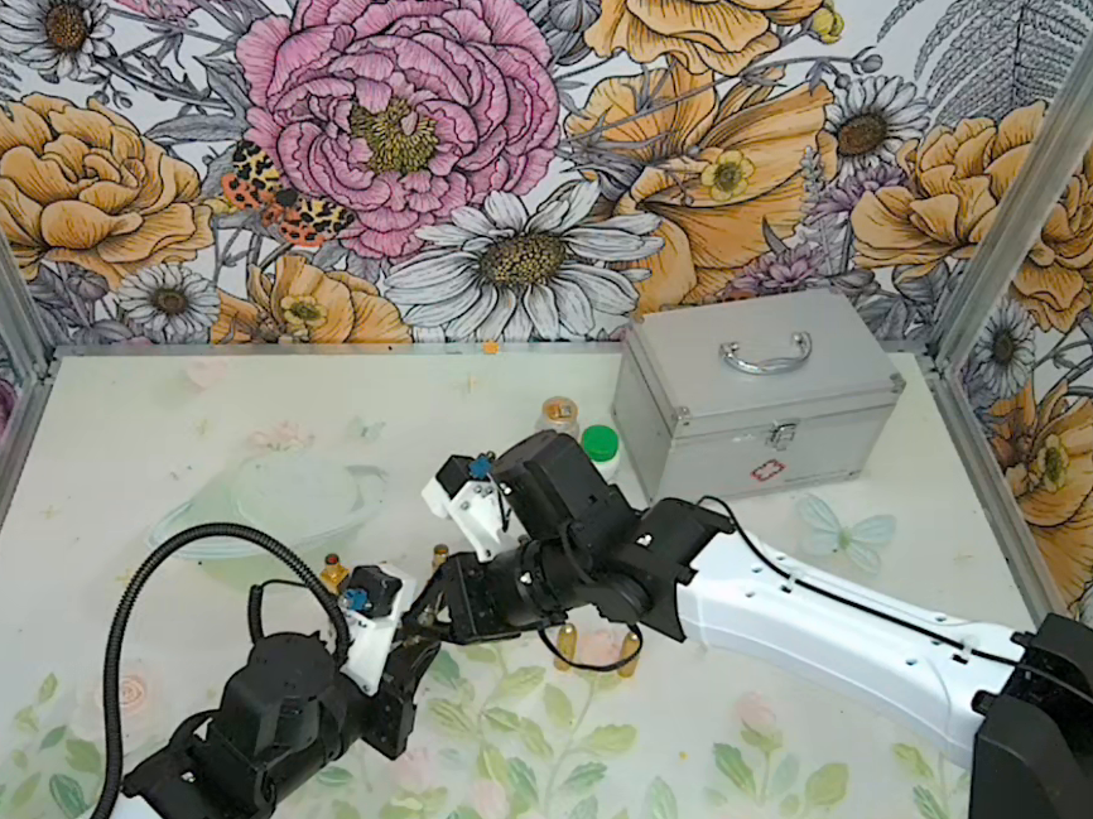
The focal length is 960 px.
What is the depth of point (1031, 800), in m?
0.449
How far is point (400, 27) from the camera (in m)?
0.953
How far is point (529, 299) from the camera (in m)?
1.228
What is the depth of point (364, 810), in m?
0.871
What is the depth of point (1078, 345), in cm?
103.4
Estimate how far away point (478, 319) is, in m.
1.255
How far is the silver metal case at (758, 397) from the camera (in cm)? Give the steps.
Physical size ~ 21.3 cm
Opposite edges: (758, 300), (758, 494)
Size in pixels = 494 - 300 = 194 px
Distance = focal length * physical size / size in pixels = 960 * 21.3 / 194 = 105.4 cm
